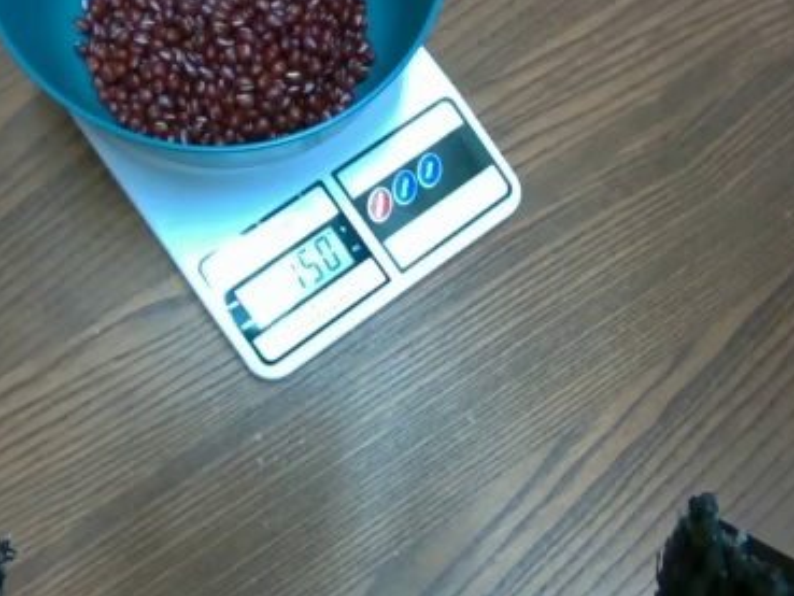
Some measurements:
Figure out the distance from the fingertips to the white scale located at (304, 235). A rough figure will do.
226 millimetres

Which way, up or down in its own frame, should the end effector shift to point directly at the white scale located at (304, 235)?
down

